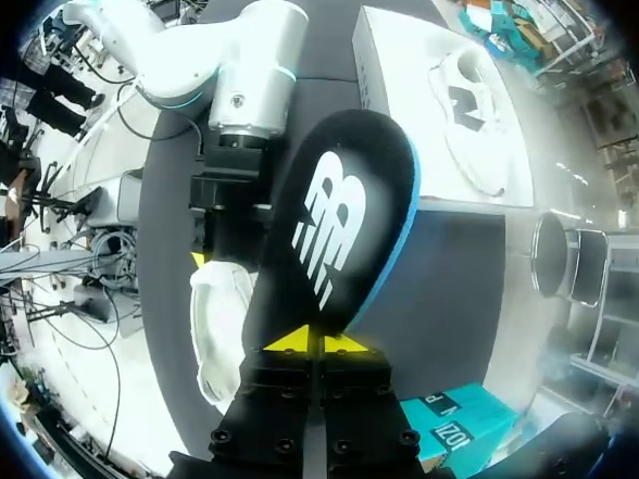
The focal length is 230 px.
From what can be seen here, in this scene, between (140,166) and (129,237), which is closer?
(129,237)

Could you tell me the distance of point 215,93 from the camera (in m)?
0.21

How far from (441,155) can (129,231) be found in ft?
4.25

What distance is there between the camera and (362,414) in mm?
58

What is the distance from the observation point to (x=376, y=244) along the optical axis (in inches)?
3.38

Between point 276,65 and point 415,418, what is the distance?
55.2cm

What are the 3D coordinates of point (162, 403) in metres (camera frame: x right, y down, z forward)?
(-1.135, 1.176, 1.034)

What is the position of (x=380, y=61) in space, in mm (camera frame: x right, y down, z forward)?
(85, -249, 240)

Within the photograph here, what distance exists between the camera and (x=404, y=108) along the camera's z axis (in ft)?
1.12

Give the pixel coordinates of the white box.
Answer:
(392, 77)

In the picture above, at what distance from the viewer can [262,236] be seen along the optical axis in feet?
1.07

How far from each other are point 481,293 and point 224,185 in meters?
0.46

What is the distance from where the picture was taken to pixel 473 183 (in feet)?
1.08

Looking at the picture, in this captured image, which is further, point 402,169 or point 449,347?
point 449,347

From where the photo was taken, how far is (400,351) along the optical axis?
34.1 centimetres

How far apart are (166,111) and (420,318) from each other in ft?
1.97

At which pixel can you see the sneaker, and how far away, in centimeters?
(218, 327), 24.5 centimeters

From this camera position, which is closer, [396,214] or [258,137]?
[396,214]

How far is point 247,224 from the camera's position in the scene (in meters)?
0.33

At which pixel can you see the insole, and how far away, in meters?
[338,229], 0.106 meters
